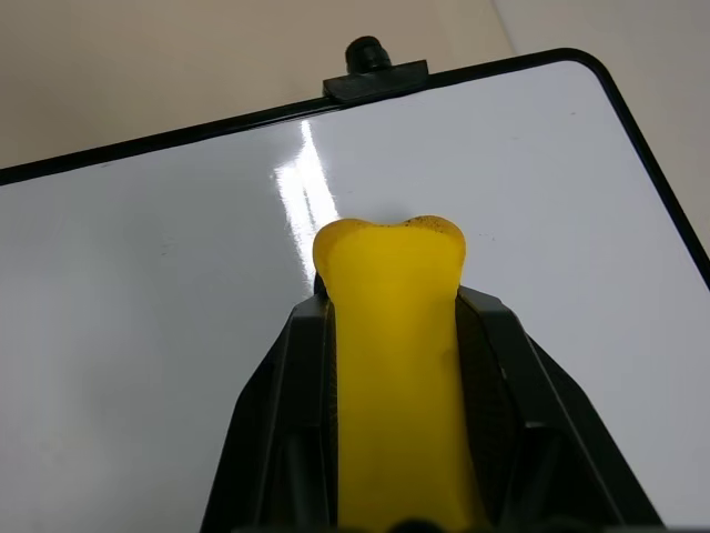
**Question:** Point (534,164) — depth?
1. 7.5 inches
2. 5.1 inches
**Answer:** 2. 5.1 inches

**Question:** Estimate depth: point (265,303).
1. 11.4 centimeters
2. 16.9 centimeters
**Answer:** 1. 11.4 centimeters

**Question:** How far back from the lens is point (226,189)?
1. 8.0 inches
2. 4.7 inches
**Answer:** 2. 4.7 inches

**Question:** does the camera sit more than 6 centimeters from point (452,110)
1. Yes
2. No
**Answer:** 1. Yes

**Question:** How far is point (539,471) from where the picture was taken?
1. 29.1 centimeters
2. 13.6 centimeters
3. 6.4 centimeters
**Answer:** 3. 6.4 centimeters

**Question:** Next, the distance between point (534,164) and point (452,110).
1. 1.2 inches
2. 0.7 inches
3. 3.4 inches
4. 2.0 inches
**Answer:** 1. 1.2 inches

